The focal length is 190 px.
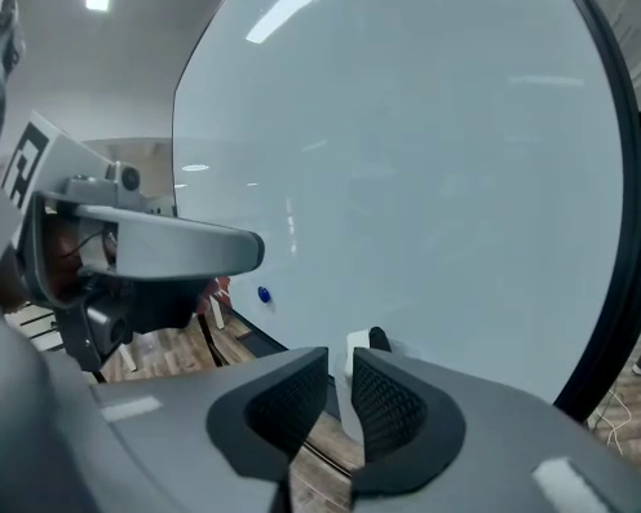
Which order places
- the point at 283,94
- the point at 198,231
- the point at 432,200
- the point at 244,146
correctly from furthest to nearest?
the point at 244,146, the point at 283,94, the point at 432,200, the point at 198,231

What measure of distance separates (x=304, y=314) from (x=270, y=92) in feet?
1.043

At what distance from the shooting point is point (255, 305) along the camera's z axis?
0.384 meters

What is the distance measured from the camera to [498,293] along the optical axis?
0.108 m

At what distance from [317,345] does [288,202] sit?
0.203m

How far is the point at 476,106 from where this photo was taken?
0.291ft

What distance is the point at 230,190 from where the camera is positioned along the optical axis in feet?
1.164

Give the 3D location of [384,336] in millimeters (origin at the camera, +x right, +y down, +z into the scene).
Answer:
(60, 78, 174)

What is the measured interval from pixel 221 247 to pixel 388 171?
0.135m

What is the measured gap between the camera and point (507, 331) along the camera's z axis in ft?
0.346

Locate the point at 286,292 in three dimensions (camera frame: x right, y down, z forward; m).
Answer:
(-0.052, 0.054, 0.292)

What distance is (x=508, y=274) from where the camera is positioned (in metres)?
0.101

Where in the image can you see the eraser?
(365, 343)

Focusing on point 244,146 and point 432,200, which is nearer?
point 432,200

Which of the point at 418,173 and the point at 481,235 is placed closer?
the point at 481,235

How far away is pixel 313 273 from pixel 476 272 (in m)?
0.173

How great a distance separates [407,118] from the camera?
12.4cm

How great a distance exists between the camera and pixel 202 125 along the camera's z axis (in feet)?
1.396
